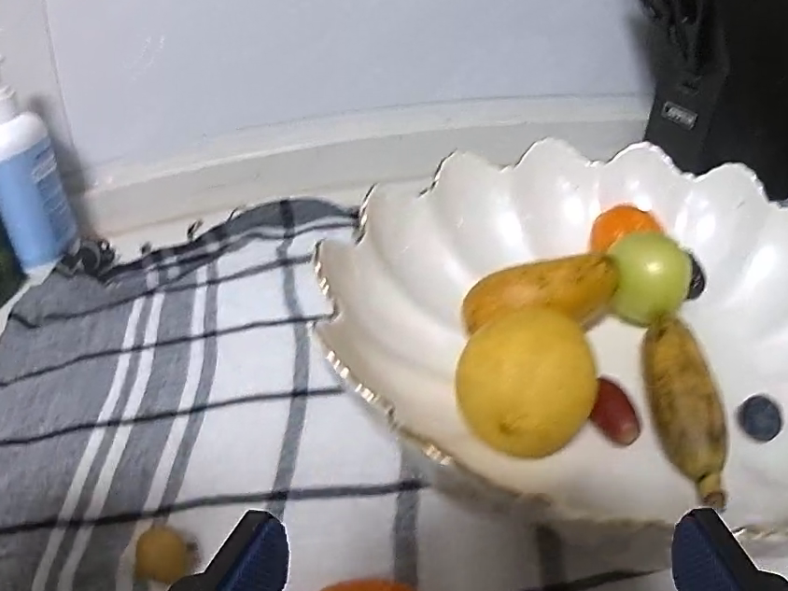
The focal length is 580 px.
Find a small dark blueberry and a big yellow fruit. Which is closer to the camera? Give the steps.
Small dark blueberry: at (758, 414), depth ≈ 23.2 cm
Big yellow fruit: at (525, 375), depth ≈ 20.3 cm
Comparison: 20.3 < 23.2
Closer to the camera: big yellow fruit
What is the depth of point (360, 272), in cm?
26.1
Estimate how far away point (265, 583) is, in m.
0.10
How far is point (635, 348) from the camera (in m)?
0.29
